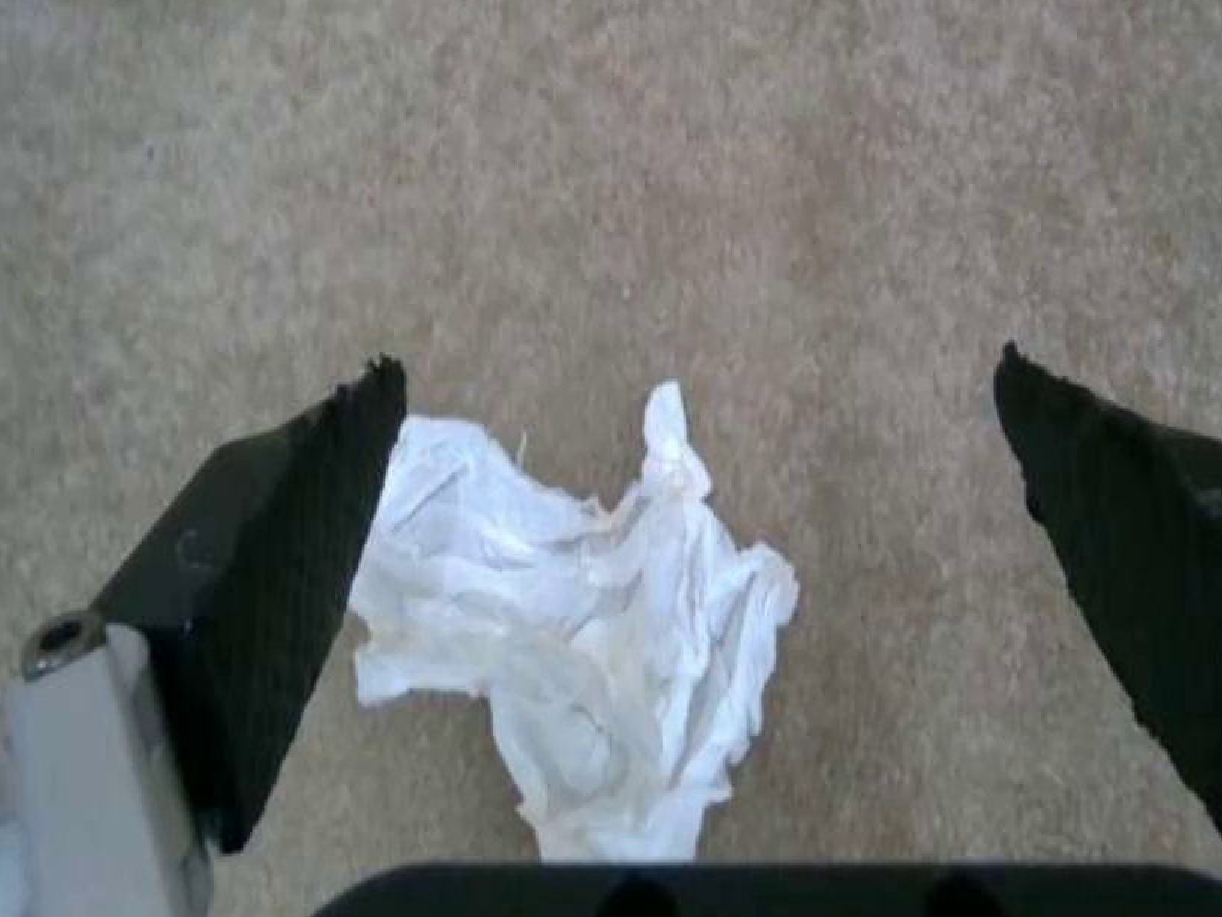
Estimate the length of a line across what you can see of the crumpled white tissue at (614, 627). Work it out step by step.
Real span ~ 10.5 cm
Edges: (355, 657), (795, 607)
Span in pixels = sqrt((795 - 355)**2 + (657 - 607)**2) = 443 px
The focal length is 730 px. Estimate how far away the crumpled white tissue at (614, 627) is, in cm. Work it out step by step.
Depth = focal length * real span / span in pixels = 730 * 10.5 / 443 = 17.3 cm
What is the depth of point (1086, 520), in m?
0.100
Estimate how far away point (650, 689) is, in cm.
16.6
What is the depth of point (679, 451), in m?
0.194
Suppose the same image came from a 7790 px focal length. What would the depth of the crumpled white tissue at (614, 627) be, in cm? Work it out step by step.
Depth = focal length * real span / span in pixels = 7790 * 10.5 / 443 = 184.6 cm
